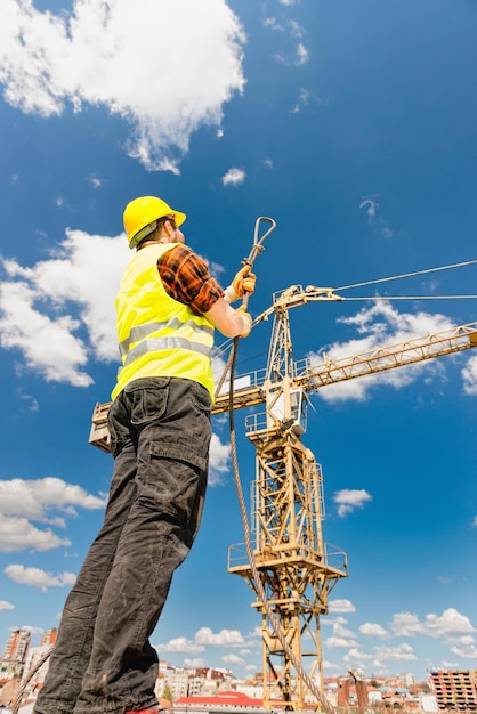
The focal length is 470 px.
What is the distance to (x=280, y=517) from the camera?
789 inches

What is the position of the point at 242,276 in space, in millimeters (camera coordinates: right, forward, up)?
(24, 2787, 476)

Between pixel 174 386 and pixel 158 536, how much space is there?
525 mm

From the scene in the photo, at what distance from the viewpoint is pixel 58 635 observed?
1640 millimetres

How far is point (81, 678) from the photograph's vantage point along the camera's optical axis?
1594mm

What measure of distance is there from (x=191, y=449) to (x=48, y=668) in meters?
0.90

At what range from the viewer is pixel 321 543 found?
19609 mm

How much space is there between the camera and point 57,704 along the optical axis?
5.00 ft

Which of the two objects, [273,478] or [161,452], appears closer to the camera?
[161,452]

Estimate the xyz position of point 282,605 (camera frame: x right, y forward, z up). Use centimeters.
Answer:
(169, 1808, -953)

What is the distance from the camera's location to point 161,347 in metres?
1.84

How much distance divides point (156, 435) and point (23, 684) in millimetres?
1620

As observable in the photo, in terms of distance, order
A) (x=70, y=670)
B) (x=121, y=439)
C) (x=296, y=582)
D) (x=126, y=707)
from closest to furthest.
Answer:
(x=126, y=707) < (x=70, y=670) < (x=121, y=439) < (x=296, y=582)

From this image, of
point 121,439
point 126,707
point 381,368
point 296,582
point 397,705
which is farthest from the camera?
point 397,705

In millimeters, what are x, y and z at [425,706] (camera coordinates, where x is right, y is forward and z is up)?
(30897, 77938, -57919)

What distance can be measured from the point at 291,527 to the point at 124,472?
732 inches

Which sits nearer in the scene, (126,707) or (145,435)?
(126,707)

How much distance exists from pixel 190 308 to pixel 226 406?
2038cm

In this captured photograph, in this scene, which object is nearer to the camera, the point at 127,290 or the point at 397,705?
the point at 127,290

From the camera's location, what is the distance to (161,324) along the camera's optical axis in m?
1.91

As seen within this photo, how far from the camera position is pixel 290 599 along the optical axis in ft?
58.9

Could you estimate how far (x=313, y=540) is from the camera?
1962 centimetres

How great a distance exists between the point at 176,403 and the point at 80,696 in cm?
90
